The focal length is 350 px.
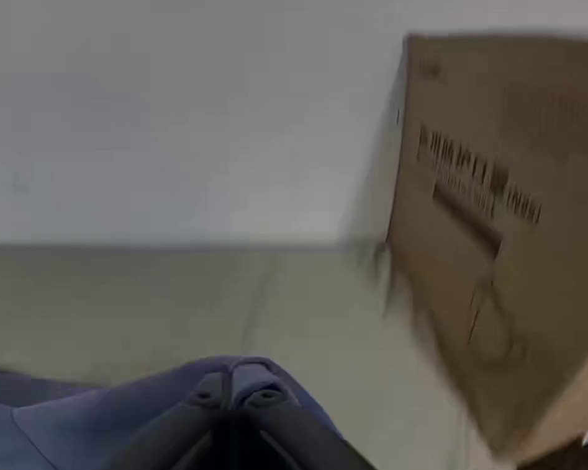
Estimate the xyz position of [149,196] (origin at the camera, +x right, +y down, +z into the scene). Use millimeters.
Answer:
(-324, -88, 749)

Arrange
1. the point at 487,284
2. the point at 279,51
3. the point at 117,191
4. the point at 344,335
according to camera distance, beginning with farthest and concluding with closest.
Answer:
the point at 117,191, the point at 279,51, the point at 344,335, the point at 487,284

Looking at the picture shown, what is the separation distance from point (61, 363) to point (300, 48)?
70.7cm

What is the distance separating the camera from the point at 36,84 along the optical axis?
585 mm

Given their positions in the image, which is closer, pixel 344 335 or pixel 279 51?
pixel 344 335

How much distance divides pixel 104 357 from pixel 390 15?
816 mm

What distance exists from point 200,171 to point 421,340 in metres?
0.55

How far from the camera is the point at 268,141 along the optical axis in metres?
0.72

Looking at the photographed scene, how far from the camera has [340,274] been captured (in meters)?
0.69

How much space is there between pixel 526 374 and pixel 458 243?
24.0cm

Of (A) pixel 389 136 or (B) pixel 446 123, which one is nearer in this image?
(B) pixel 446 123

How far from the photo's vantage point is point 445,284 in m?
0.58

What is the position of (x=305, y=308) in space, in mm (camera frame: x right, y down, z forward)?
(22, 125, 596)

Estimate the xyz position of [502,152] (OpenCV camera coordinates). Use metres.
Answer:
(0.280, -0.105, 0.416)

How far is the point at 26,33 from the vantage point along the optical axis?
52.6 centimetres

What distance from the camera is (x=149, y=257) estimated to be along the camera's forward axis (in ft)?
2.36

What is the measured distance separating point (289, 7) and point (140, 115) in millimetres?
378

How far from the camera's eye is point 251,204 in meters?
0.79

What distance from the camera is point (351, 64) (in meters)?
0.67

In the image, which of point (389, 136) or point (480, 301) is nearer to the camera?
point (480, 301)

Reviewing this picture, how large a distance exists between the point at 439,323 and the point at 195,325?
1.351 ft

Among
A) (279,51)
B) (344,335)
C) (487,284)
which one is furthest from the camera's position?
(279,51)

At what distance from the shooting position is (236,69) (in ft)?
2.11
